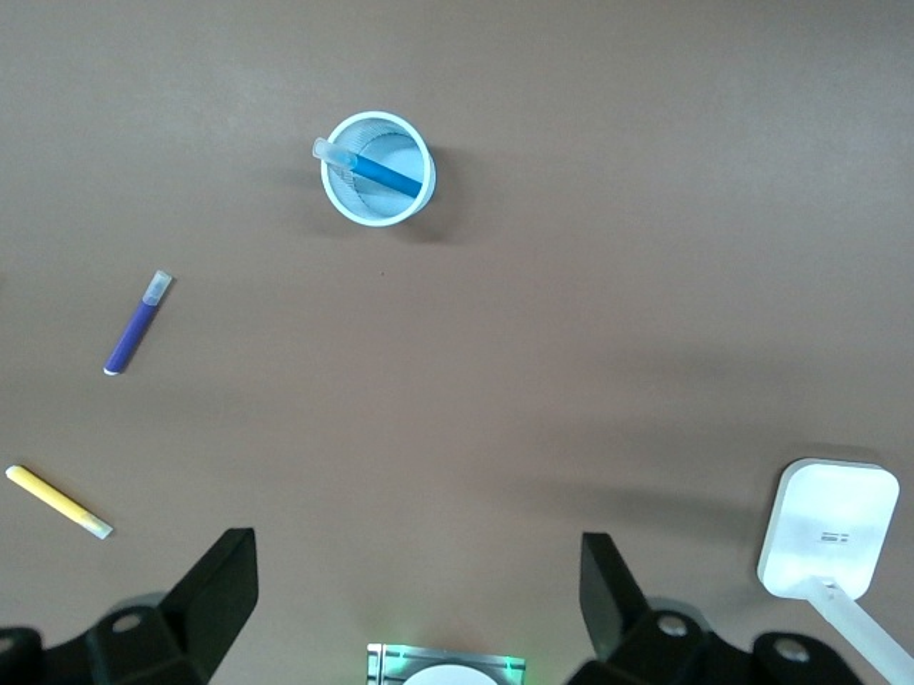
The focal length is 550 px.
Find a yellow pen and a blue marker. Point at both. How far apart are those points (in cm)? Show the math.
Yellow pen: pixel (17, 474), depth ≈ 63.3 cm
Blue marker: pixel (140, 320), depth ≈ 57.9 cm
Gap across the image ≈ 24.8 cm
Depth gap = 63.3 - 57.9 = 5.4 cm
Straight-line distance = sqrt(gap across the image^2 + depth gap^2) = sqrt(24.8^2 + 5.4^2) = 25.4 cm
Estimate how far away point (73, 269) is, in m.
0.578
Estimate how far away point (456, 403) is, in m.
0.596
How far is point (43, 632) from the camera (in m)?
0.696
